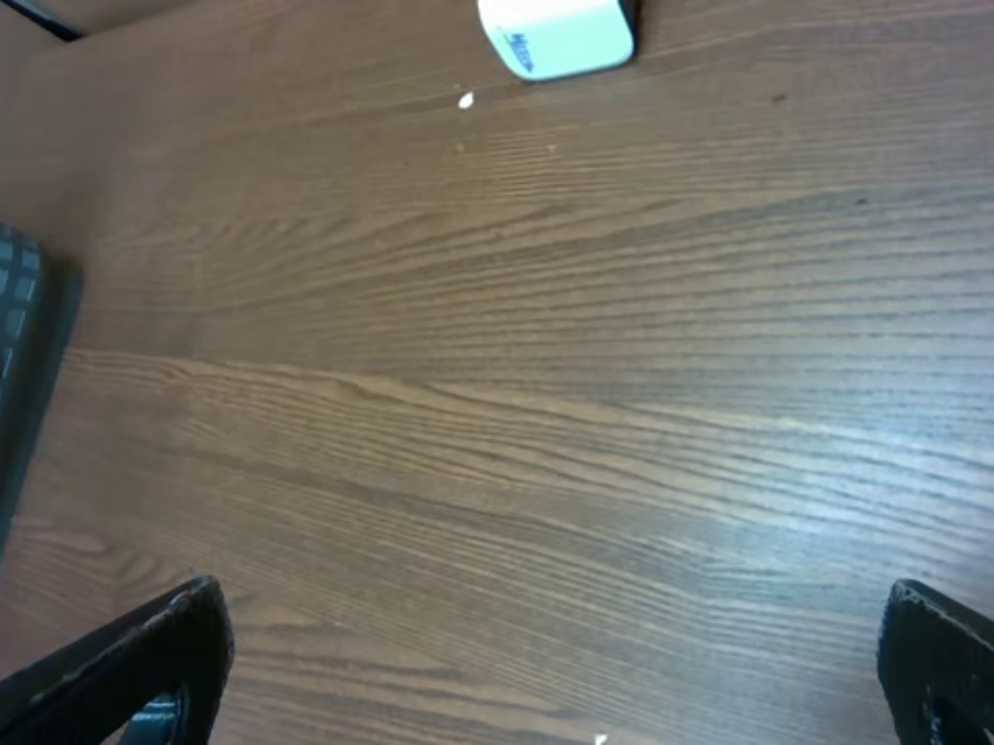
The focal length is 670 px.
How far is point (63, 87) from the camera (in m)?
0.807
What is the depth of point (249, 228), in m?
0.568
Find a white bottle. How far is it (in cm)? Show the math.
Position in the image: (560, 38)
Opposite edges: (491, 40), (634, 40)
Span in the image = 634 - 491 = 143 px
Real span ≈ 9.0 cm
Distance = focal length · real span / span in the image = 670 · 9.0 / 143 = 42.2 cm
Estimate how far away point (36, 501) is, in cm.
62.3
